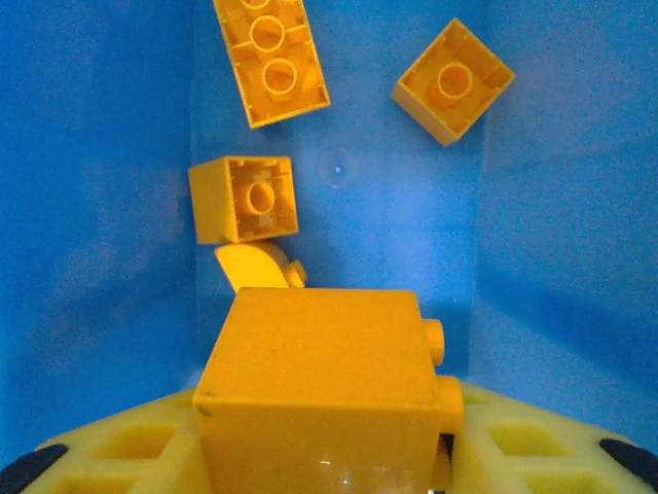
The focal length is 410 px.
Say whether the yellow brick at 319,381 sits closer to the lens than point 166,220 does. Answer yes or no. Yes.
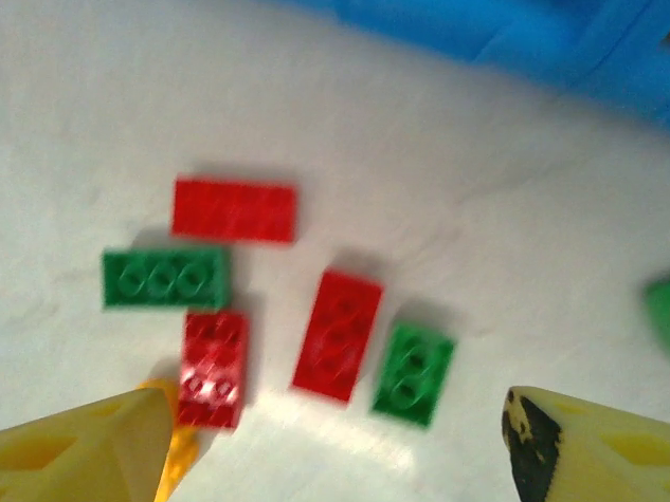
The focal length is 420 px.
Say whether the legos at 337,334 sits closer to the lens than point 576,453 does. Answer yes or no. No.
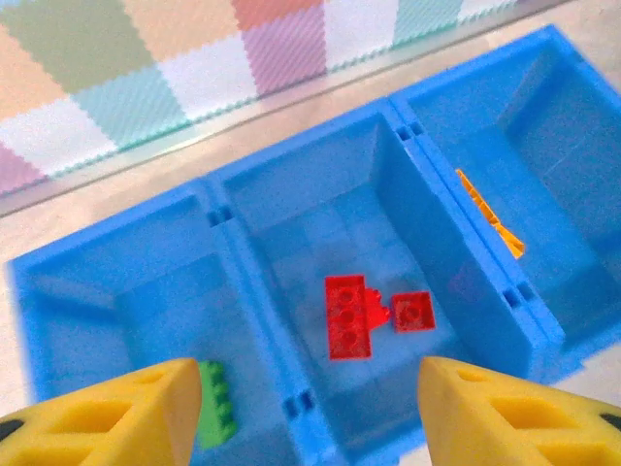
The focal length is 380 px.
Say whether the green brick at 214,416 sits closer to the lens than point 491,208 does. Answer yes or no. Yes.
